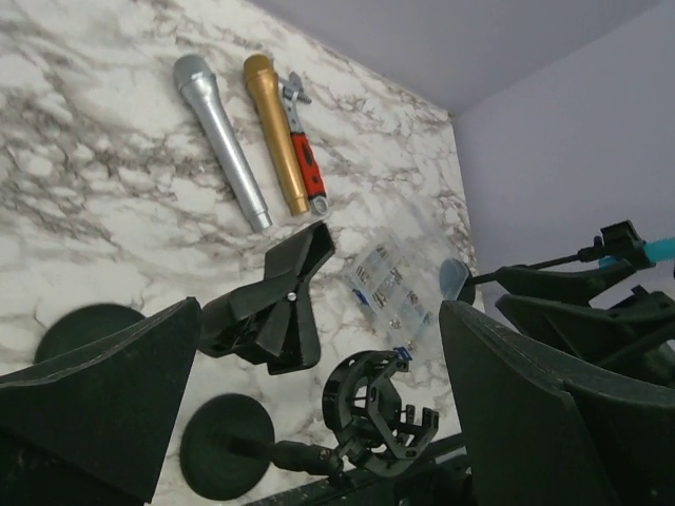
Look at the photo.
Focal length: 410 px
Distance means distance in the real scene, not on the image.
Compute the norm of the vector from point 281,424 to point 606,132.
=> About 80.0 cm apart.
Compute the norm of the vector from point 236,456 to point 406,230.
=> About 49.1 cm apart.
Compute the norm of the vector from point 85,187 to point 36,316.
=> About 13.9 cm apart.
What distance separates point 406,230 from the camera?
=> It's 78.3 cm away.
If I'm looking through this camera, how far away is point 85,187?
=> 42.6 cm or so.
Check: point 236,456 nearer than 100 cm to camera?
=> Yes.
